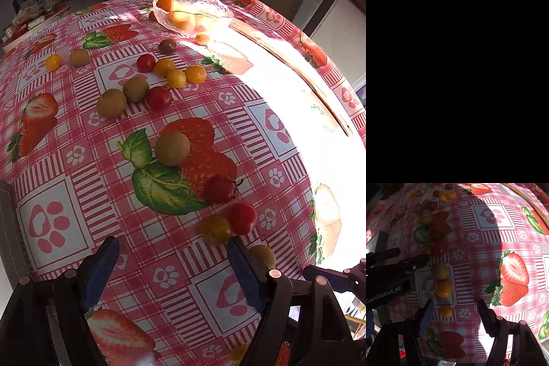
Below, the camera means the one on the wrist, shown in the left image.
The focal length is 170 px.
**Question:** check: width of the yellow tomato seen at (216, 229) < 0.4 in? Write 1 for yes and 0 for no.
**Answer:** 0

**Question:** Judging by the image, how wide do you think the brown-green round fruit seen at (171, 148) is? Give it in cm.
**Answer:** Approximately 2.4 cm.

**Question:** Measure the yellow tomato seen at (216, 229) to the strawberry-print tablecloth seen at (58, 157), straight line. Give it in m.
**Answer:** Around 0.145 m, point to point.

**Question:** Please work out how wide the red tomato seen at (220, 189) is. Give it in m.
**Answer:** The red tomato seen at (220, 189): about 0.024 m.

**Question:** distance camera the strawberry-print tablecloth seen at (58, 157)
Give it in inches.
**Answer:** Maybe 5.1 in.

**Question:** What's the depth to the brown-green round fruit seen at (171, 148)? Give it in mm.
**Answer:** Around 118 mm.

